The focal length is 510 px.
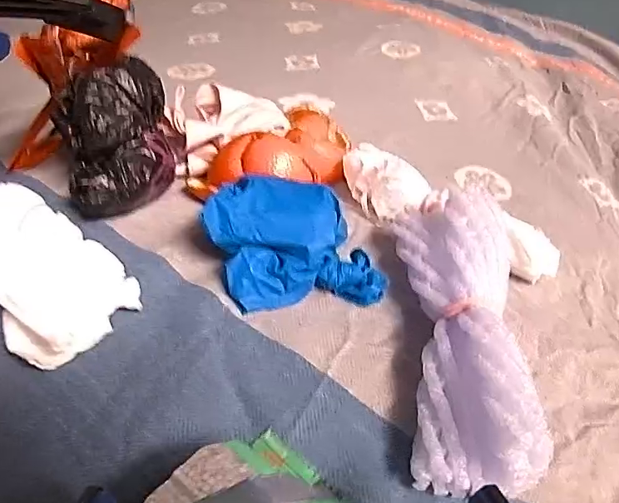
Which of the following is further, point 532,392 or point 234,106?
point 234,106

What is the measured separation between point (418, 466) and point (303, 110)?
0.796ft

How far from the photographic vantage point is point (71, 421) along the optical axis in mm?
155

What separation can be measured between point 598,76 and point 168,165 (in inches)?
23.56

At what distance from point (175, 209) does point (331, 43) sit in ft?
1.196

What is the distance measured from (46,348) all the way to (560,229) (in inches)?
12.27

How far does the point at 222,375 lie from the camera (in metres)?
0.185

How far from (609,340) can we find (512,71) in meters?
0.429

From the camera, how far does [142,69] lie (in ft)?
0.841

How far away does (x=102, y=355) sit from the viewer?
0.182 metres

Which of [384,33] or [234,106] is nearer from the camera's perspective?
[234,106]

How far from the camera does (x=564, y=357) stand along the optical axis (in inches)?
8.29

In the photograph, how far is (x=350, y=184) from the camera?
29.7cm

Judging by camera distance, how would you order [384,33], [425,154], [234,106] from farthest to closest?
1. [384,33]
2. [425,154]
3. [234,106]

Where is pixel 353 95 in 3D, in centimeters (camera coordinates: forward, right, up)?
(44.5, 3.9, 14.2)

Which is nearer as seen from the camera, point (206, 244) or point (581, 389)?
point (581, 389)

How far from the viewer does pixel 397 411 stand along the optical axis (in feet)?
0.598

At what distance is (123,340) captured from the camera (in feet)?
0.623

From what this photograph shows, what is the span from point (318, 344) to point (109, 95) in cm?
16.4

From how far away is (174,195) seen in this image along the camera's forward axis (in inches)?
11.06

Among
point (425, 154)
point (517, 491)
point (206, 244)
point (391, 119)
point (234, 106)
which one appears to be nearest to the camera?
point (517, 491)

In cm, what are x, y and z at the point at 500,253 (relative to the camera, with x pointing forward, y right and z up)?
(21.5, 8.4, 0.1)

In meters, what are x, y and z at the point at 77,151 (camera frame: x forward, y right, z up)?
(0.233, -0.113, 0.054)
